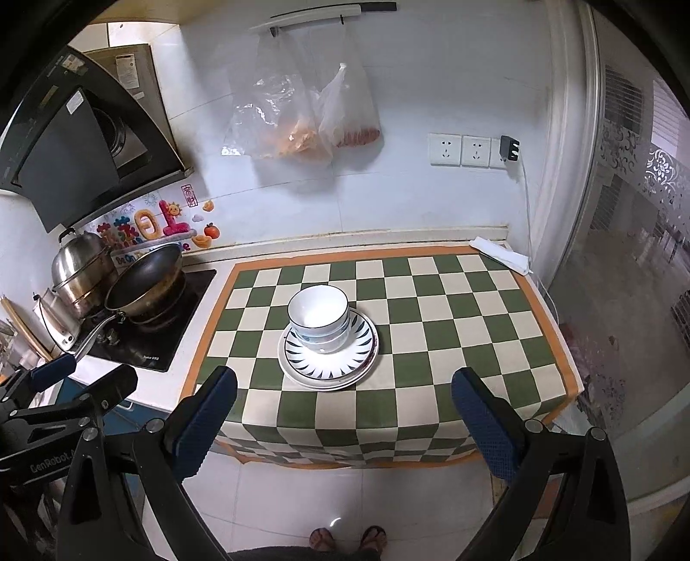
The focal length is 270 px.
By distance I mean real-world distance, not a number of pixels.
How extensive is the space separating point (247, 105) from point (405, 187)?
473 mm

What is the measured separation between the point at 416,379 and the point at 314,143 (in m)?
0.552

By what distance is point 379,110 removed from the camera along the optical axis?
55.2cm

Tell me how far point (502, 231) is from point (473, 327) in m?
0.420

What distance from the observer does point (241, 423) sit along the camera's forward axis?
468 millimetres

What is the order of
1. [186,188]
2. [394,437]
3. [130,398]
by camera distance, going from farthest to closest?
[186,188], [130,398], [394,437]

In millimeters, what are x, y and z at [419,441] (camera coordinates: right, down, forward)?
(157, 302, 472)

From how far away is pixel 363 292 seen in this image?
2.257ft

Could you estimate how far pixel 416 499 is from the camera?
87.5cm

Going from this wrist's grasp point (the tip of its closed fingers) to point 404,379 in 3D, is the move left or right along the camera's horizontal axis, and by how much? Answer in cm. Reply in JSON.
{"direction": "right", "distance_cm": 12.0}

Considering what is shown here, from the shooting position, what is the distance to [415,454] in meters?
0.559

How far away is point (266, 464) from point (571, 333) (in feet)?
4.448

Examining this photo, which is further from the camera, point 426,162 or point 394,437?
point 426,162

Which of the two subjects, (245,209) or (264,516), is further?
(264,516)

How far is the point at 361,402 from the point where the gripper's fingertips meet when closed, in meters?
0.388

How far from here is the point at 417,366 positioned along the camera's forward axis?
516 millimetres

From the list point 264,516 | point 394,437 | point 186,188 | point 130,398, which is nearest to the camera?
point 394,437

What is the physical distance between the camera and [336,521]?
0.841 meters

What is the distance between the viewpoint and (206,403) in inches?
3.44

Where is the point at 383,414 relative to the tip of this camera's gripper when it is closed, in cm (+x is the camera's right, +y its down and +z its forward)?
(7.3, 18.5, 32.4)

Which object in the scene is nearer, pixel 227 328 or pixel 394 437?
pixel 394 437

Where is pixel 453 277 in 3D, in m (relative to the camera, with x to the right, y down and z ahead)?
(0.300, -0.042, 0.684)

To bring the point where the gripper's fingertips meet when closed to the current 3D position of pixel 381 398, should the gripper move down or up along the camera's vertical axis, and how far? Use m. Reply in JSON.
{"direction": "down", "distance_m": 0.162}

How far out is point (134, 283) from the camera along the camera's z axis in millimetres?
724

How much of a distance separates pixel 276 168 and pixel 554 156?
0.766 m

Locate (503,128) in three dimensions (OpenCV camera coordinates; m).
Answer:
(0.439, -0.451, 0.532)

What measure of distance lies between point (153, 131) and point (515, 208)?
3.512 ft
